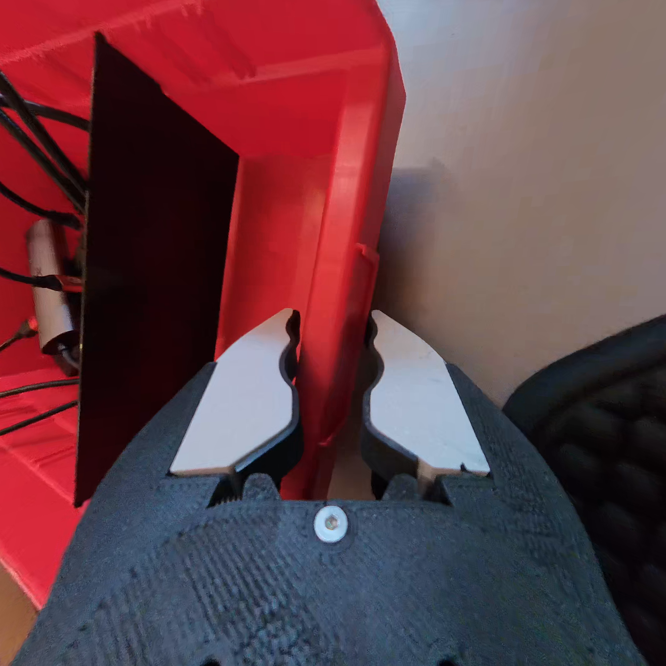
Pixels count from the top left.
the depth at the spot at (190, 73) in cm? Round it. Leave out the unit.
11

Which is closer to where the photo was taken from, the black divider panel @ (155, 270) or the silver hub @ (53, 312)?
black divider panel

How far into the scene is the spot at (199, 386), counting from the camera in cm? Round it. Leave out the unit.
8

